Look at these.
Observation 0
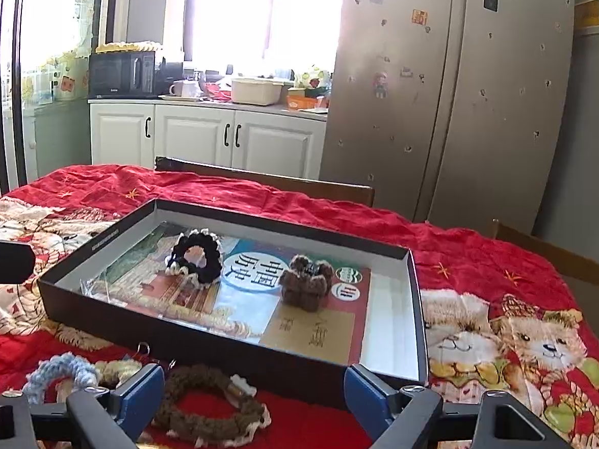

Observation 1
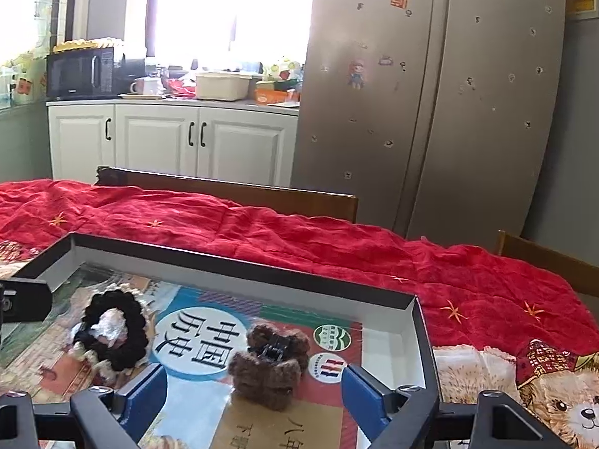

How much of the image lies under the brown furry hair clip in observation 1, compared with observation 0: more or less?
less

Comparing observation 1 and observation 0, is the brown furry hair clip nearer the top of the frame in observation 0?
yes

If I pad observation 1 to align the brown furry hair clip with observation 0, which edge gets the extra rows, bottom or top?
bottom

